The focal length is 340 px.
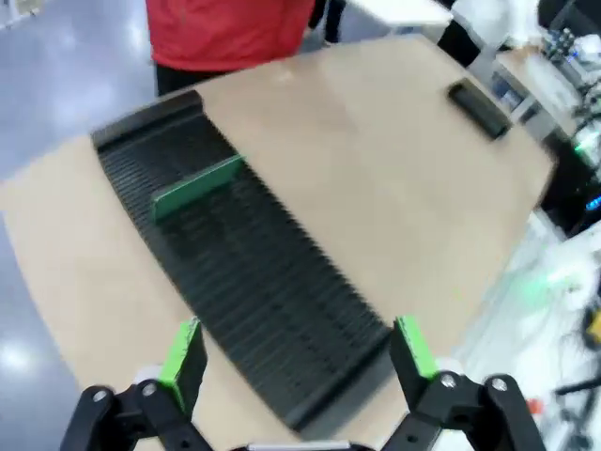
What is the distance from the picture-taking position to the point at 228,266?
389 millimetres

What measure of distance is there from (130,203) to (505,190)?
721 millimetres

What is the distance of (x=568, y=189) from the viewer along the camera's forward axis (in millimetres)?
1391

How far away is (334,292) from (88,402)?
346 mm

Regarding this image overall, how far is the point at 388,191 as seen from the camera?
0.546 meters

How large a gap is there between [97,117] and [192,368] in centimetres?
164.4

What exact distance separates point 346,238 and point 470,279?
228mm

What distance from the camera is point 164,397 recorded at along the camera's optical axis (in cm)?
8.8

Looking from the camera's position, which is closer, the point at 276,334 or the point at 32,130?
the point at 276,334

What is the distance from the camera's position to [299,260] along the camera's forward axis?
418 millimetres

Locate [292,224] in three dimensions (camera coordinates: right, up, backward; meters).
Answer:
(-0.010, 0.009, -0.442)

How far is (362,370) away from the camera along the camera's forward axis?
1.168 ft

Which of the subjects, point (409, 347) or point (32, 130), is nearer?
point (409, 347)

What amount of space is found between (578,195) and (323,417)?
6.118 ft

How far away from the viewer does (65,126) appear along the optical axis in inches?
50.45

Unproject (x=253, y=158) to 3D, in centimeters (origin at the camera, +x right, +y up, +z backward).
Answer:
(-7.0, 10.9, -50.0)

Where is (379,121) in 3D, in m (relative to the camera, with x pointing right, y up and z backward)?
(0.156, 0.214, -0.631)

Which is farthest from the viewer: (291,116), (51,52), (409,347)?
(51,52)

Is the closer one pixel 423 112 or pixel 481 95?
pixel 423 112

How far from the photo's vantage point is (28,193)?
1.210 ft

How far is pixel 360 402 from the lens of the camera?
0.330 meters

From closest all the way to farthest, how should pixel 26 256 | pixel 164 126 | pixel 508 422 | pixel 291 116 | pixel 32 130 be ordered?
1. pixel 508 422
2. pixel 26 256
3. pixel 164 126
4. pixel 291 116
5. pixel 32 130

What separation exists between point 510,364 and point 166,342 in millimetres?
702
